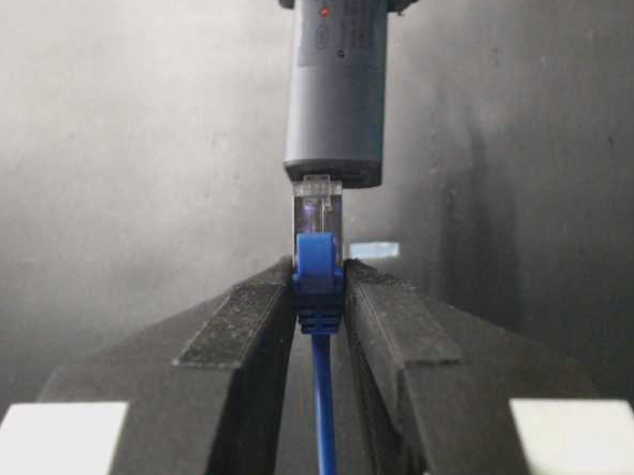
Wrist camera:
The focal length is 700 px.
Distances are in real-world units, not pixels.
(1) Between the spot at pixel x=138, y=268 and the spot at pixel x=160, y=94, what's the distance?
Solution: 7.6 centimetres
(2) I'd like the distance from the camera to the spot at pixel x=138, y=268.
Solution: 25.9 centimetres
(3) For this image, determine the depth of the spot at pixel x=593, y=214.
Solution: 24.7 centimetres
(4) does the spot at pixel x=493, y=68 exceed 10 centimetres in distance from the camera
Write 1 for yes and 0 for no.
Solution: 1
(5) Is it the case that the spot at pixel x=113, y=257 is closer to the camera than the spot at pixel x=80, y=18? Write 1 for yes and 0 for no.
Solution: 1
